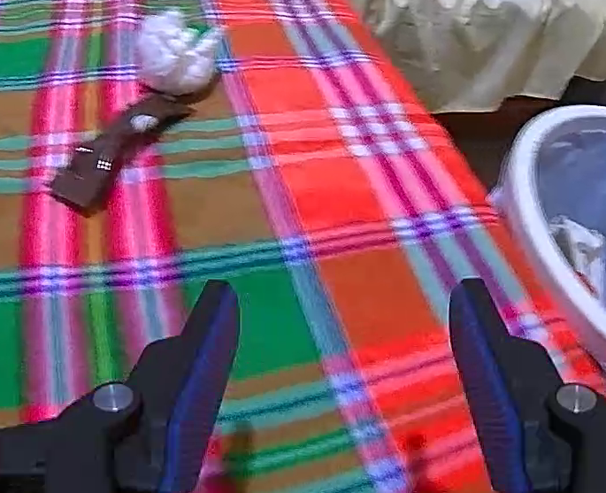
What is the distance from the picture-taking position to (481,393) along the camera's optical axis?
0.308ft

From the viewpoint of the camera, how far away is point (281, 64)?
1.019ft

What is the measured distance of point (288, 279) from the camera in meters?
0.21

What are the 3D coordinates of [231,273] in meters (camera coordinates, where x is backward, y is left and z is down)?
(-0.212, 0.028, 0.011)

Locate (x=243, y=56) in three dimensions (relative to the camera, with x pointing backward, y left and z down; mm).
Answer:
(-311, 37, -112)

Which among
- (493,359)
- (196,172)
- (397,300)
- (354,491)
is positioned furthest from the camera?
(196,172)

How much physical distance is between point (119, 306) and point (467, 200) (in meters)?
0.17

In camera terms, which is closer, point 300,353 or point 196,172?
point 300,353

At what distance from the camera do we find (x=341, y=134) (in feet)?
0.90

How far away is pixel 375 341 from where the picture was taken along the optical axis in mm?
201

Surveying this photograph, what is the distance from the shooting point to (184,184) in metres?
0.24

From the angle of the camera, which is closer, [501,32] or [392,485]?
[392,485]

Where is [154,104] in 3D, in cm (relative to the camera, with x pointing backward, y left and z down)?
(-25.4, 7.4, -6.7)

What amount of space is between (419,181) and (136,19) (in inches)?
8.33

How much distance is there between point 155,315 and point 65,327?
34 mm

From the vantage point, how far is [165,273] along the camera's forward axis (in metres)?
0.21

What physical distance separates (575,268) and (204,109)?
237 mm

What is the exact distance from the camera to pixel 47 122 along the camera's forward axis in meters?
0.25

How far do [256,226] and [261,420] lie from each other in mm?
86

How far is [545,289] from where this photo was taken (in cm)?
22.8

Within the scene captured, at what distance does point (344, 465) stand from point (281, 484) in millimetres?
21

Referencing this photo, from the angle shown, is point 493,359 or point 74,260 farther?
point 74,260

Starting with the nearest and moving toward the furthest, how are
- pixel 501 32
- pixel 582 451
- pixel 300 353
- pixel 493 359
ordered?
pixel 582 451
pixel 493 359
pixel 300 353
pixel 501 32
